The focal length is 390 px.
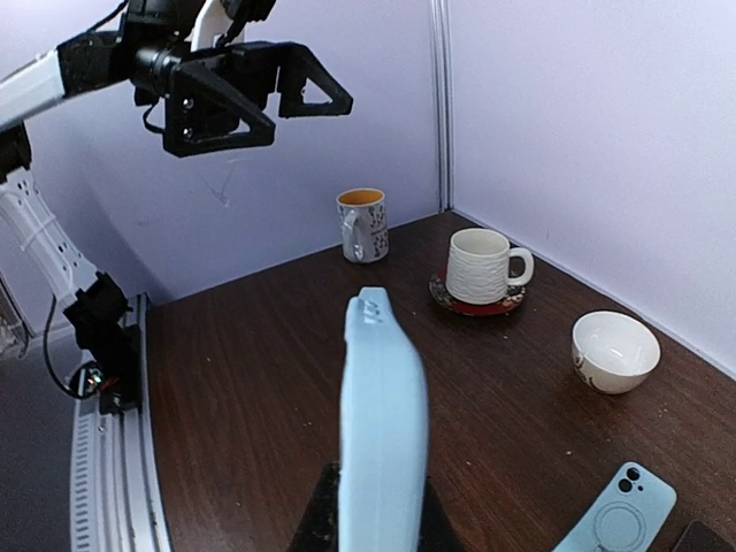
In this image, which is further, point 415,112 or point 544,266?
point 415,112

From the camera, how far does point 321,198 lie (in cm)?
80.3

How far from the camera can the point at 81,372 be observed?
0.503 meters

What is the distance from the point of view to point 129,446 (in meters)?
0.392

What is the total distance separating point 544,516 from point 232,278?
0.695 metres

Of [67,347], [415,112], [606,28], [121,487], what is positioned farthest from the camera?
[415,112]

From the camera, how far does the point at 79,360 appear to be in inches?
20.77

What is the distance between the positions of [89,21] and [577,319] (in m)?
0.929

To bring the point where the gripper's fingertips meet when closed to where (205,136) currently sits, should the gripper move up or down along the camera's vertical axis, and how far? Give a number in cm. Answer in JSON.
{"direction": "up", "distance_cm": 14.5}

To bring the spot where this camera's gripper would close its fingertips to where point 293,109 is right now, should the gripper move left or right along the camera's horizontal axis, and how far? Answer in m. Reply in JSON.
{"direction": "left", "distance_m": 0.070}

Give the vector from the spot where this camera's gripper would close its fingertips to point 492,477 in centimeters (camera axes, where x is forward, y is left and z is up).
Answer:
(25.6, -12.0, -15.4)

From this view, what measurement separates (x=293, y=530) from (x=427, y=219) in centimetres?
70.5

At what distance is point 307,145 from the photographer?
73.6 cm

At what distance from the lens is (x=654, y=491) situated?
0.282 m

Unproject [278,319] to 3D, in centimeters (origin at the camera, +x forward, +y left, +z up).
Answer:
(60.5, 15.0, -7.4)

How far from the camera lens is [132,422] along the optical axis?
425 millimetres

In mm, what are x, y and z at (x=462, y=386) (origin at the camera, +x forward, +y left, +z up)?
(460, -110, -141)

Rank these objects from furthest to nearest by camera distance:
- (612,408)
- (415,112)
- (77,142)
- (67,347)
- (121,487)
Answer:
(415,112), (67,347), (77,142), (612,408), (121,487)

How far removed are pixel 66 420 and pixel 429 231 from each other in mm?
757

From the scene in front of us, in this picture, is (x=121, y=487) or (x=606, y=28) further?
(x=606, y=28)

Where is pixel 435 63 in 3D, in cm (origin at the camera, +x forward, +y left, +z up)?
(78.5, -13.8, 46.9)

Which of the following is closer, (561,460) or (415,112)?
(561,460)

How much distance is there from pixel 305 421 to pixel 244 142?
1.086 ft

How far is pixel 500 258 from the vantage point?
54.6 cm

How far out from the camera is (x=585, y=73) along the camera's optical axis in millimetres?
511

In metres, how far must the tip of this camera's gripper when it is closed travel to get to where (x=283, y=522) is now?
0.311

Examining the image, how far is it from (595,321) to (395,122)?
58.2cm
